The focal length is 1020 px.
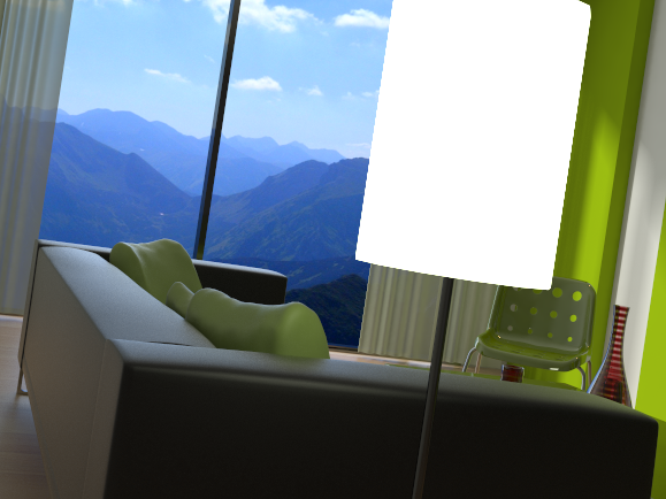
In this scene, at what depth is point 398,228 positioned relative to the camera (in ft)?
4.60

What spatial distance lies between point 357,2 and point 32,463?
33.8 ft

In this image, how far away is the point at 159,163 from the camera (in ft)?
40.8

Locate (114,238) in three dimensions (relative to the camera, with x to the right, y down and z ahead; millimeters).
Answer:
(-2674, -130, 12322)

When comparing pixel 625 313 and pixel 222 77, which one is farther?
pixel 222 77

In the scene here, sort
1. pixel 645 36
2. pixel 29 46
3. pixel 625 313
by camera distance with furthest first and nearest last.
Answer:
pixel 645 36 > pixel 29 46 > pixel 625 313

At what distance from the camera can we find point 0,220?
582 centimetres

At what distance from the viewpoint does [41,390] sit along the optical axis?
2.91 metres

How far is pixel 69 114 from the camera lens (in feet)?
39.3

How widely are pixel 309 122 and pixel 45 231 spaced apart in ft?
11.5

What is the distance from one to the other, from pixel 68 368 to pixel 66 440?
195 mm

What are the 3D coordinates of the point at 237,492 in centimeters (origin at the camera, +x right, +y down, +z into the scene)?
(-16, 40, 168)

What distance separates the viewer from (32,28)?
5.80 metres

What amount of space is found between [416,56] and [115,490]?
82 centimetres

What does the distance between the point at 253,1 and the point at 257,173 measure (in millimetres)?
2140

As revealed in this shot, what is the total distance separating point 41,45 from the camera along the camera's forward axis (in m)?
5.79

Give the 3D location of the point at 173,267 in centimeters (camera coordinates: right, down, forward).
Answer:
(-60, 7, 381)

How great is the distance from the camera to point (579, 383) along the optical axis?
637 centimetres

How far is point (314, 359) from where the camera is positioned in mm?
1925

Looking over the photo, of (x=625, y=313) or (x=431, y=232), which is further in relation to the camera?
(x=625, y=313)

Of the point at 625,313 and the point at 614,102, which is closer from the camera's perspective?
the point at 625,313

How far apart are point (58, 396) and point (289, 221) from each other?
10276 mm

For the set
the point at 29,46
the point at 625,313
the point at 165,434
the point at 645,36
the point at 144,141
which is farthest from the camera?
the point at 144,141
